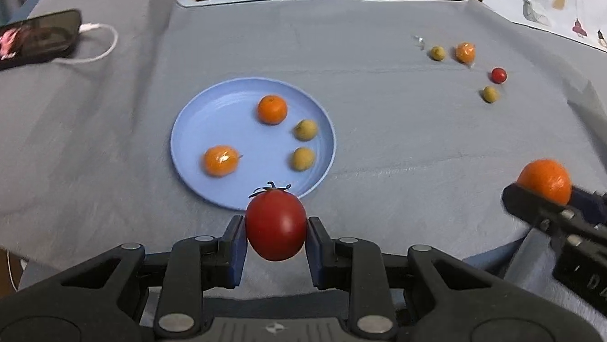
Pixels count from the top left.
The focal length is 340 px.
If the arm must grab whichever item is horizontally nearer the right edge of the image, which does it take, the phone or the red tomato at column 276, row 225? the red tomato
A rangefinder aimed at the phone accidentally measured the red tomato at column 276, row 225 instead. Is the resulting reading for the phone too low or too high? too low
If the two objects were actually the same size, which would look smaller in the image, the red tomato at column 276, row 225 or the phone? the phone
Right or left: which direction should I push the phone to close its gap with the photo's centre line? right
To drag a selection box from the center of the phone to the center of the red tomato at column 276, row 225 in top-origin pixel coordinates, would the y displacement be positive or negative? positive
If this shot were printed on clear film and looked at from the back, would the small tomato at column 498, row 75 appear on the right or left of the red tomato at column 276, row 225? left
